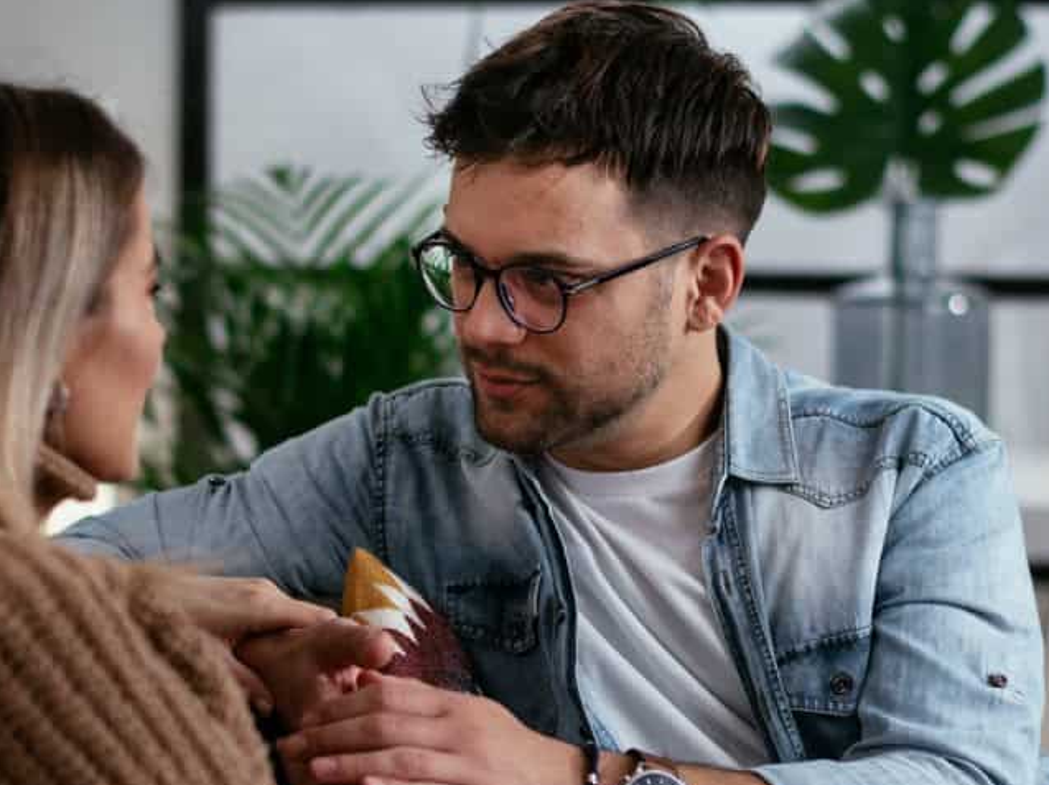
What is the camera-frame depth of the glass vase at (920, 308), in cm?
332.4
